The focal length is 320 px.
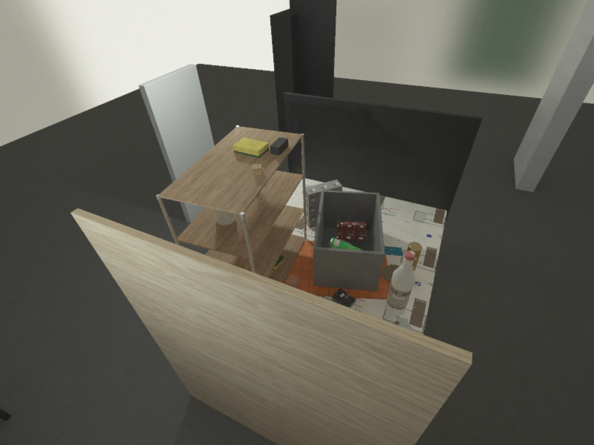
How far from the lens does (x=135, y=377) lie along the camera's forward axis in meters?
1.661

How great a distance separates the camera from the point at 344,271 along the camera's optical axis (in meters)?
1.223

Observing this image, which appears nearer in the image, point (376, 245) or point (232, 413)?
point (376, 245)

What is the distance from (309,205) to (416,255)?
1.716 ft

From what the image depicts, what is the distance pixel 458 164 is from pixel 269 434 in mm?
1479

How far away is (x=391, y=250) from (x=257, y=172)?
2.573 ft

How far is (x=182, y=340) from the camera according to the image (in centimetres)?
106.8

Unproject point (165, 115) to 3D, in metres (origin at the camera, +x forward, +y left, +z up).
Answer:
(2.066, 0.859, 0.704)

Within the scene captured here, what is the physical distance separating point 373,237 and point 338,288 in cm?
30.4

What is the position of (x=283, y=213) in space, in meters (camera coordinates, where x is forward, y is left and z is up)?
(1.388, 0.060, 0.038)

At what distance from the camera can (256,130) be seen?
1219mm

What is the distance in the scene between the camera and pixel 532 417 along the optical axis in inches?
57.09

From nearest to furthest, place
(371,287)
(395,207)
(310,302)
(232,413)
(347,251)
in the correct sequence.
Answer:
(310,302) → (347,251) → (371,287) → (232,413) → (395,207)

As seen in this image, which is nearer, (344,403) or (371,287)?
(344,403)

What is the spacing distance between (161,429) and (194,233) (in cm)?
106.5

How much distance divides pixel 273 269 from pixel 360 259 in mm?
405

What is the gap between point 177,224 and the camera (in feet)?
8.492

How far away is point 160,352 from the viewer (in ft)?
5.769

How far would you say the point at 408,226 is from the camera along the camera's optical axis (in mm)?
1565

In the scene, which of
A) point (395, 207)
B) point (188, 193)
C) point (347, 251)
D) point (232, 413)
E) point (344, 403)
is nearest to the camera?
point (344, 403)

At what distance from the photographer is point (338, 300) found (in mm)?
1228

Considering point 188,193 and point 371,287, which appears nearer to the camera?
point 188,193

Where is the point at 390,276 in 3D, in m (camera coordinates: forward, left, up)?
(1.330, -0.396, -0.227)
